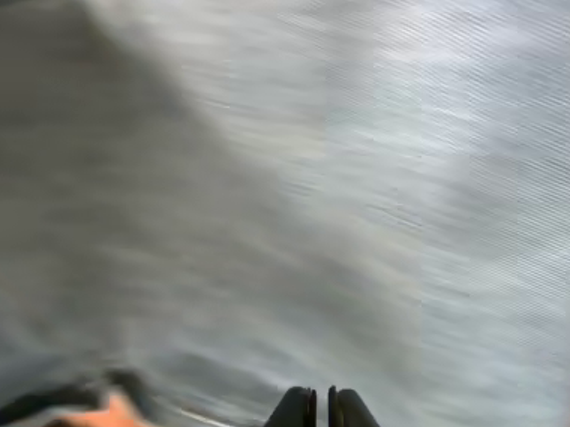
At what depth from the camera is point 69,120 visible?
0.205 m

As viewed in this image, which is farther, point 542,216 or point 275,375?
point 275,375

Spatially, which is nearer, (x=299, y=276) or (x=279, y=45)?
(x=279, y=45)

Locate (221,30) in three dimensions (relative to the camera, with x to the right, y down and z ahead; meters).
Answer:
(-0.020, -0.058, 0.158)

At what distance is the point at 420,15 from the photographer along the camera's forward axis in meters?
0.124

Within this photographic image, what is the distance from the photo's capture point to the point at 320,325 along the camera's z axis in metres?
0.186

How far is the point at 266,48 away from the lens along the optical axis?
0.501ft

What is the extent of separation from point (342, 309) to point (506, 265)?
2.52 inches

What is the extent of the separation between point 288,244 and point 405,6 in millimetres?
91

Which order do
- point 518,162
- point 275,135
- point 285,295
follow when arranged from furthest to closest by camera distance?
point 285,295
point 275,135
point 518,162

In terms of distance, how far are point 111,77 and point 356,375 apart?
5.70 inches

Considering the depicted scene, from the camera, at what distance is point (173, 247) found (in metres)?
0.213

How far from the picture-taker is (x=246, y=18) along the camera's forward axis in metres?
0.152

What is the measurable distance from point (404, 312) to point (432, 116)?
0.217 feet

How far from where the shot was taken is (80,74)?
0.194m

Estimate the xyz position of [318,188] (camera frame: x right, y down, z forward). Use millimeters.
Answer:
(12, -8, 163)

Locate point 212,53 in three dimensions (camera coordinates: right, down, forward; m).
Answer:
(-0.023, -0.052, 0.163)

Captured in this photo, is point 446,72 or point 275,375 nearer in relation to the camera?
point 446,72

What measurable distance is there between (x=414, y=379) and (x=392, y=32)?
11.4cm

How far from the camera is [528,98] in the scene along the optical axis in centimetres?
11.2

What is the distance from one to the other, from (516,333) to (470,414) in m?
0.039

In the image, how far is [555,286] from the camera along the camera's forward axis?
12.6 centimetres

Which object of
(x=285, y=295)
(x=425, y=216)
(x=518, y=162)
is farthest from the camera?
(x=285, y=295)
